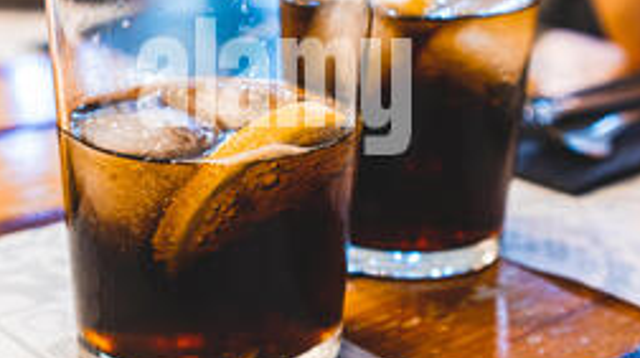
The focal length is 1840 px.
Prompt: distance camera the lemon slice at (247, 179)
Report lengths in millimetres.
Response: 446 mm

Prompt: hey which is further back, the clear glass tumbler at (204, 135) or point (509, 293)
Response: point (509, 293)

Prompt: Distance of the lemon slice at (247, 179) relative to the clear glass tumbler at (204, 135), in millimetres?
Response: 15 mm

